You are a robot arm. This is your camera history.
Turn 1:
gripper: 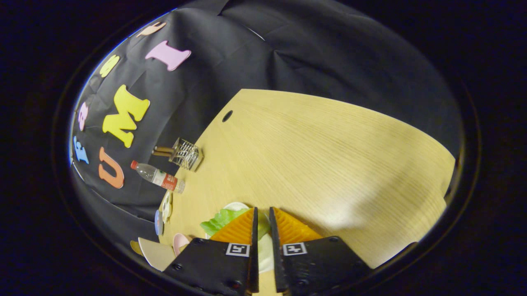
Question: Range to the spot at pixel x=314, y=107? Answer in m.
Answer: 0.215 m

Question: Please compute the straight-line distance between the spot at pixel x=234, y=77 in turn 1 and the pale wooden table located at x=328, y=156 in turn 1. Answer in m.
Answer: 0.744 m

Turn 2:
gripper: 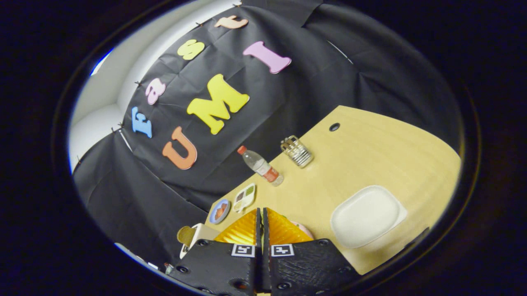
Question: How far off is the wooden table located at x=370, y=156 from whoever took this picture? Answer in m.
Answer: 0.295 m

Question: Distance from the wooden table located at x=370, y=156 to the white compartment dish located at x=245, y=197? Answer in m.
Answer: 0.590 m

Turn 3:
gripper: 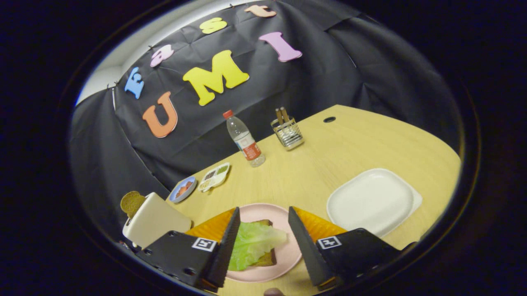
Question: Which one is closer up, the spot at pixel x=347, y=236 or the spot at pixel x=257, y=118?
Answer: The spot at pixel x=347, y=236

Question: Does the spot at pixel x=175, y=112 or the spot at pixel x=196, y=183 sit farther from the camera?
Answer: The spot at pixel x=175, y=112

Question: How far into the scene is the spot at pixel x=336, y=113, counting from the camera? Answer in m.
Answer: 0.582 m

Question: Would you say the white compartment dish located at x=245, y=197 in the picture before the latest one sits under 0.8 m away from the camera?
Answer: Yep

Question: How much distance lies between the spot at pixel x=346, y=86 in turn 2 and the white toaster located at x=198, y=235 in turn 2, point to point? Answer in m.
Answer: 1.163 m

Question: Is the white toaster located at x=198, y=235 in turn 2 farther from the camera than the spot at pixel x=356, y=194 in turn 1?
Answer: Yep

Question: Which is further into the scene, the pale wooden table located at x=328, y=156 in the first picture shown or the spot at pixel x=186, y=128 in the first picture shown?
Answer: The spot at pixel x=186, y=128 in the first picture shown

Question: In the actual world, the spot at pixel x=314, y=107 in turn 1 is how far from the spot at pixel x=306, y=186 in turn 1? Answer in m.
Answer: 0.156 m

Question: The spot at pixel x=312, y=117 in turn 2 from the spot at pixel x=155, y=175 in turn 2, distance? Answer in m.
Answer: 1.396 m

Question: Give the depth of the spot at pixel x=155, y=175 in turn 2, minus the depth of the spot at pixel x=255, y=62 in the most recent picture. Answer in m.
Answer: 0.214 m

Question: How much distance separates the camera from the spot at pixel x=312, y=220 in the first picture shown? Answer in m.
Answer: 0.121 m

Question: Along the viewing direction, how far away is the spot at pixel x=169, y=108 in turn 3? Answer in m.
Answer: 0.680 m

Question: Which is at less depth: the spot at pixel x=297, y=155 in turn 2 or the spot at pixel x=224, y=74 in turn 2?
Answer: The spot at pixel x=297, y=155 in turn 2

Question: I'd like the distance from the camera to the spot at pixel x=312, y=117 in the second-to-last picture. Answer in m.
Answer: 0.811 m

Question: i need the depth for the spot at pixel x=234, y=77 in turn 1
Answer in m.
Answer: 0.641 m

